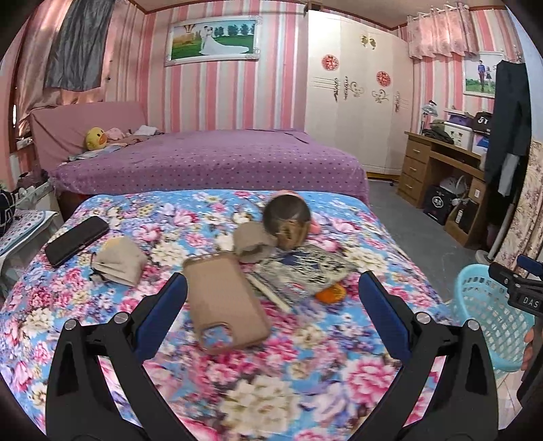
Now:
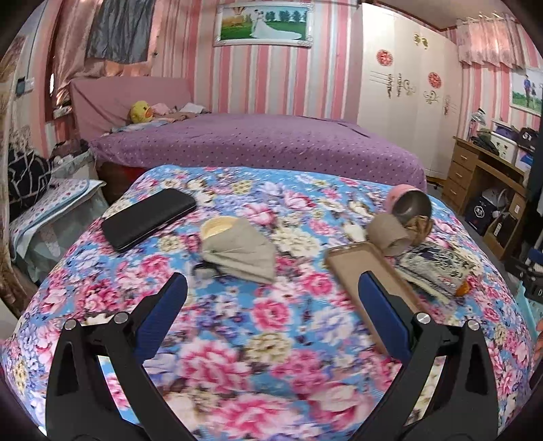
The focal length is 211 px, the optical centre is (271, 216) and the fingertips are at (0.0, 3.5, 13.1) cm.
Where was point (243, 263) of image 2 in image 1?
[117, 271]
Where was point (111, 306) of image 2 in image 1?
[45, 303]
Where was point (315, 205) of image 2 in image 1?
[198, 220]
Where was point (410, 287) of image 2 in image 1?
[255, 294]
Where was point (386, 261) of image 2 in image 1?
[241, 268]
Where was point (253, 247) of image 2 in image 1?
[127, 259]
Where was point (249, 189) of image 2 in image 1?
[151, 211]
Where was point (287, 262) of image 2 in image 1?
[154, 270]
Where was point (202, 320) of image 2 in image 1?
[89, 310]
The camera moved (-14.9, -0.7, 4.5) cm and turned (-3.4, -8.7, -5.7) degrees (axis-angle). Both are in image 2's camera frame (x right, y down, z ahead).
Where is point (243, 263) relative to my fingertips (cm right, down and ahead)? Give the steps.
In image 1: (117, 271)
Lens distortion: too large to triangulate
Depth ≈ 20.7 cm
Right of the camera ≈ -2.8 cm
Down from the camera ≈ 4.8 cm
From the fingertips = (right, down, depth) - fingertips = (-2.8, 4.8, 20.7) - (0.0, 3.5, 13.1) = (-2.8, 1.3, 7.6) cm
If I closed now, would that point be between the fingertips? no
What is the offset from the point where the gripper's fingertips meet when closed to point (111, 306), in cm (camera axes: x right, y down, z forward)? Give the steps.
In image 1: (45, 303)
Lens distortion: too large to triangulate
Depth ≈ 15.1 cm
Right of the camera ≈ -16.1 cm
Down from the camera ≈ 9.1 cm
From the fingertips = (right, down, depth) - fingertips = (-16.1, 9.1, 15.1) - (0.0, 3.5, 13.1) = (-16.1, 5.6, 2.0) cm
If I closed now, would that point be between the fingertips? no
